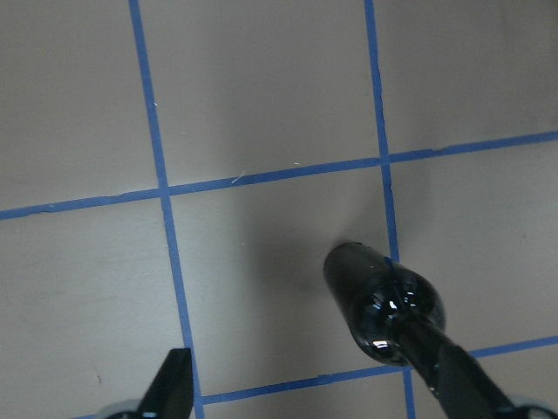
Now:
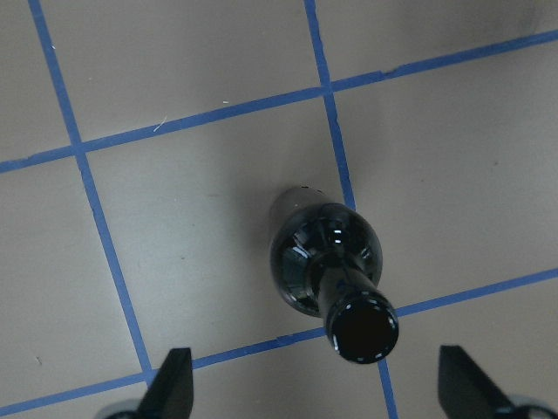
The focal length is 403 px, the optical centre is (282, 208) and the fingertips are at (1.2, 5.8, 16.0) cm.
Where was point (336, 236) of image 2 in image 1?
[410, 297]
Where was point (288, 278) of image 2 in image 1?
[366, 328]
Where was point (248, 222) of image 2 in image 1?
[305, 268]
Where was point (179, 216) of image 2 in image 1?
[244, 258]
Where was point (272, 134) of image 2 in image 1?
[333, 195]
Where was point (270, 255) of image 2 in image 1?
[344, 306]
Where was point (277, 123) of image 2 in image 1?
[339, 185]
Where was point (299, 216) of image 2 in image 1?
[376, 278]
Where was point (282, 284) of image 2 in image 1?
[359, 331]
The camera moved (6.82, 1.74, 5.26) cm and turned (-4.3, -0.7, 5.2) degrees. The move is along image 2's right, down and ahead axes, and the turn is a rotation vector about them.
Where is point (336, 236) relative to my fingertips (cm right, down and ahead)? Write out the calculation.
Match in image 1: (410, 297)
Lens distortion: small
Corrected for the turn = (410, 297) rotated by (4.3, 0.7, -5.2) degrees = (420, 254)
Shift in x = 420 − 336 = 84 px
Pixels from centre = 420 − 282 = 138 px
Depth = (focal length × move right − pixels from centre × move ahead) ÷ shift = (403 × 6.82 − 138 × 5.26) ÷ 84 = (2748.46 − 725.88) ÷ 84 = 2022.58 ÷ 84 = 24.1 cm
Right of the camera = (x − centre x) × depth ÷ focal length = (336 − 282) × 24.1 ÷ 403 = 3.2 cm
Down from the camera = (y − centre y) × depth ÷ focal length = (236 − 208) × 24.1 ÷ 403 = 1.7 cm
From the fingertips = (right, down, depth) − fingertips = (3.2, 1.7, 24.1) − (1.2, 5.8, 16.0) = (2.0, -4.1, 8.1) cm
Is that point where the fingertips would close? no
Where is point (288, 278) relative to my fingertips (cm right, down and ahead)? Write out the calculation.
Match in image 1: (366, 328)
Lens distortion: small
Corrected for the turn = (366, 328) rotated by (4.3, 0.7, -5.2) degrees = (379, 288)
Shift in x = 379 − 288 = 91 px
Pixels from centre = 379 − 282 = 97 px
Depth = (focal length × move right − pixels from centre × move ahead) ÷ shift = (403 × 6.82 − 97 × 5.26) ÷ 91 = (2748.46 − 510.22) ÷ 91 = 2238.24 ÷ 91 = 24.6 cm
Right of the camera = (x − centre x) × depth ÷ focal length = (288 − 282) × 24.6 ÷ 403 = 0.4 cm
Down from the camera = (y − centre y) × depth ÷ focal length = (278 − 208) × 24.6 ÷ 403 = 4.3 cm
From the fingertips = (right, down, depth) − fingertips = (0.4, 4.3, 24.6) − (1.2, 5.8, 16.0) = (-0.8, -1.5, 8.6) cm
Is that point where the fingertips would close? no
